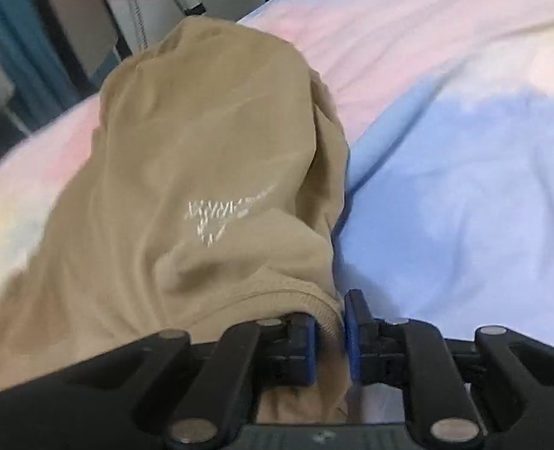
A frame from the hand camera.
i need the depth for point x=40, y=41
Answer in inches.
Approximately 61.9 in.
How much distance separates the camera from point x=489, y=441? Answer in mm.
Approximately 54 mm.
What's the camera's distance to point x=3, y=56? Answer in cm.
158.8 cm, roughly.
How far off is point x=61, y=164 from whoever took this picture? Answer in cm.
Close to 53.7 cm.
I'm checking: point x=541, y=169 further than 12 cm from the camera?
Yes
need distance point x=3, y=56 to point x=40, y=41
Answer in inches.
Around 8.4 in.
